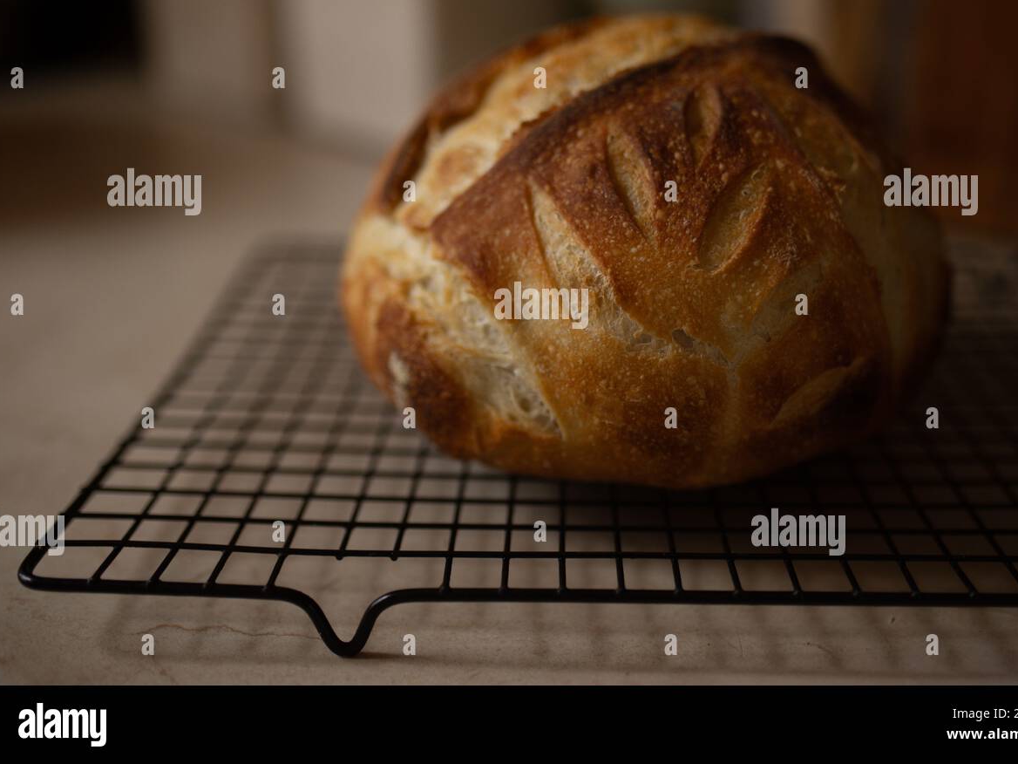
Question: So how far away from us is the bread loaf at pixel x=654, y=269 in this picture in m? Digits only.
Answer: 0.457

Question: Is the spot at x=256, y=364 at less than 1 metre from the camera? True or false?
Answer: True.

Question: How far back from the lens is the spot at x=407, y=627 in m? Digits only.
Answer: 0.462

Question: What distance separates the spot at x=795, y=167 from the camera in m? Digits only.
Answer: 0.474

